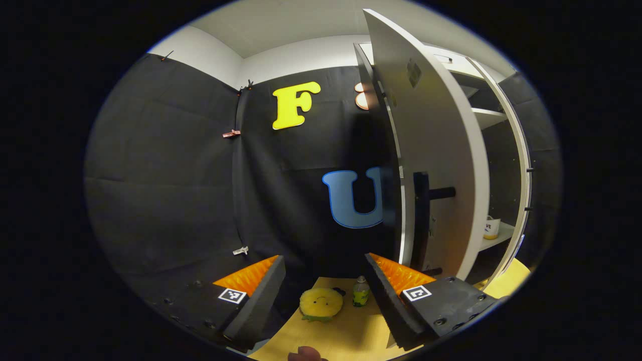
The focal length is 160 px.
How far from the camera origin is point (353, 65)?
69.5cm

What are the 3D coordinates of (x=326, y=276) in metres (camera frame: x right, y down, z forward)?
(0.037, 0.608, 0.768)

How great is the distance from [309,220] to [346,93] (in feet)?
2.519

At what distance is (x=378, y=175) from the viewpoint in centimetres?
69.2

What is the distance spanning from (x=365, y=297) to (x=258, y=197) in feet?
2.450

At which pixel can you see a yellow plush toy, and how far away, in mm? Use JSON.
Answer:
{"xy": [321, 303], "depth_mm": 449}

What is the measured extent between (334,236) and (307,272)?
310 millimetres

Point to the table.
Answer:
(341, 336)

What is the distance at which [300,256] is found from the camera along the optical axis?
787 mm

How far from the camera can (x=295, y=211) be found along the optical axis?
781 millimetres

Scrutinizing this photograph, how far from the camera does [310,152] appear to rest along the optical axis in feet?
2.482

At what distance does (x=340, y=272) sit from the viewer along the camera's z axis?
0.752 m

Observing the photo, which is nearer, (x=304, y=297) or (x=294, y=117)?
(x=304, y=297)

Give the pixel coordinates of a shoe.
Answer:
(492, 228)

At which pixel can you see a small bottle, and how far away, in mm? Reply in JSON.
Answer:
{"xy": [360, 292], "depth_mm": 475}

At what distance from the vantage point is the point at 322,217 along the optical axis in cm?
76.1

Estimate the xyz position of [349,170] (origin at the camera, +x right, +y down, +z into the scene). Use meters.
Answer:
(0.137, -0.064, 0.727)

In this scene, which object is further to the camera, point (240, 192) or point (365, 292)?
point (240, 192)

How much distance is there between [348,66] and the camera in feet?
2.302

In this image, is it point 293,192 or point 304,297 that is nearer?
point 304,297

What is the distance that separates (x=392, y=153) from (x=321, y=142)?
0.475 m
